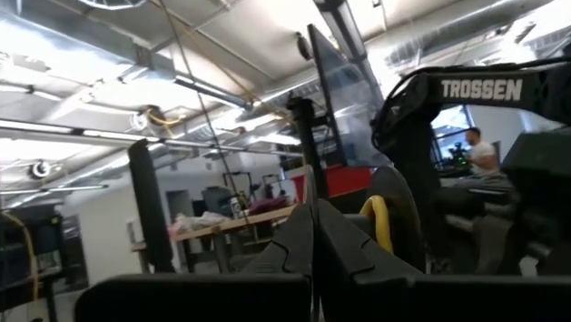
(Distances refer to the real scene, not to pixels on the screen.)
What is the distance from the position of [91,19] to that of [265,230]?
2475 millimetres

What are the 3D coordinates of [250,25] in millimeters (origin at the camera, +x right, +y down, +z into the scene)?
(-398, -1527, 3313)

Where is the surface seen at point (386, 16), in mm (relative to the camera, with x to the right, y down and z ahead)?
(1207, -1723, 3507)

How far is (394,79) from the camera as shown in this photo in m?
4.29

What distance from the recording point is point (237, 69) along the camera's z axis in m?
4.16

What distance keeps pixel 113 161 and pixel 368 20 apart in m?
4.49

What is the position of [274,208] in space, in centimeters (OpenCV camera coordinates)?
(-9.4, 41.3, 254.9)

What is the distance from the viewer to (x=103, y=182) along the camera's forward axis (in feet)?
16.46

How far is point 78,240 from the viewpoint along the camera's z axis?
4665mm

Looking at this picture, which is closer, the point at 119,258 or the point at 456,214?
the point at 456,214

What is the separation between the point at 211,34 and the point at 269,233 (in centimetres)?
232.9

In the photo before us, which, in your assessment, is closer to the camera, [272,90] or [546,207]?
[546,207]

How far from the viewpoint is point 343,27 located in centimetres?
252.9

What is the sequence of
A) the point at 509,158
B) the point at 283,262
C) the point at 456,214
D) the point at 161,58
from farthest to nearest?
the point at 161,58 > the point at 456,214 > the point at 509,158 > the point at 283,262

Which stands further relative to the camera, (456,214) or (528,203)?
(456,214)

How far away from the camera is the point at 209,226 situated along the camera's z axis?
8.521ft

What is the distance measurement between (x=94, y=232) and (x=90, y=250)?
11.22 inches

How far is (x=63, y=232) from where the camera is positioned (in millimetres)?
2195

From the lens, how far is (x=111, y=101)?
3.90 m

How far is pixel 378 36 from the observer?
12.453ft

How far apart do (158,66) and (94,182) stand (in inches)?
112.77

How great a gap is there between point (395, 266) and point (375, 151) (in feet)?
3.61

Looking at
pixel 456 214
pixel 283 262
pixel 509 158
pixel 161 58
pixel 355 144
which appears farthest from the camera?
pixel 161 58
